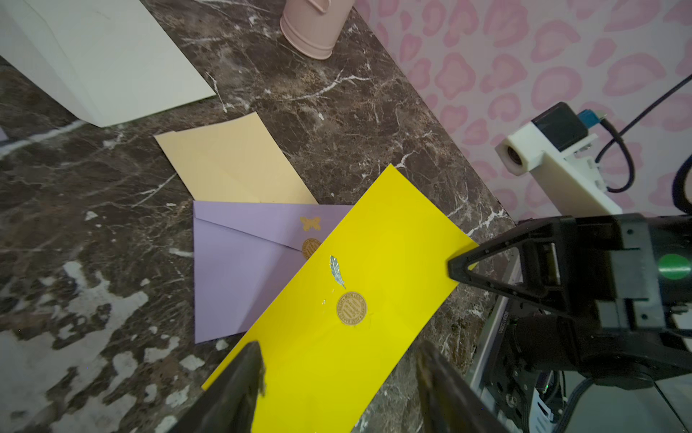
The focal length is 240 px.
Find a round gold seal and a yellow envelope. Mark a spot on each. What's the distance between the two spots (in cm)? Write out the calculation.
Round gold seal: pixel (351, 307), depth ~ 20.2 cm
Yellow envelope: pixel (337, 329), depth ~ 19.9 cm
Gap across the image ~ 2.0 cm
Depth gap = 20.2 - 19.9 = 0.3 cm
Total distance = sqrt(gap across the image**2 + depth gap**2) = sqrt(2.0**2 + 0.3**2) = 2.0 cm
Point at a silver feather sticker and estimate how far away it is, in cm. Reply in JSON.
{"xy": [332, 259], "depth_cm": 20.4}
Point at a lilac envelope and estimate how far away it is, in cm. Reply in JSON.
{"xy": [251, 238], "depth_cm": 23.0}
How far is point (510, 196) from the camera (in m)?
0.57
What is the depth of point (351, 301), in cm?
20.3
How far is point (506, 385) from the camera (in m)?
0.30
